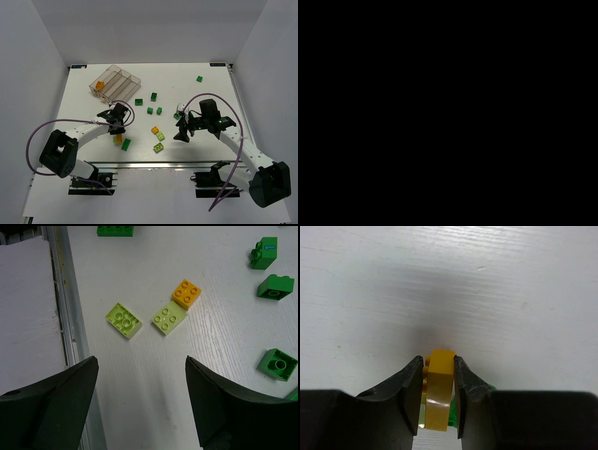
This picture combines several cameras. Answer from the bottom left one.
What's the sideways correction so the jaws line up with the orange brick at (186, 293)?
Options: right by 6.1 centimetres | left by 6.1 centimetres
right by 6.1 centimetres
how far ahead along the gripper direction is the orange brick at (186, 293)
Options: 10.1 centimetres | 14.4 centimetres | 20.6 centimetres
14.4 centimetres
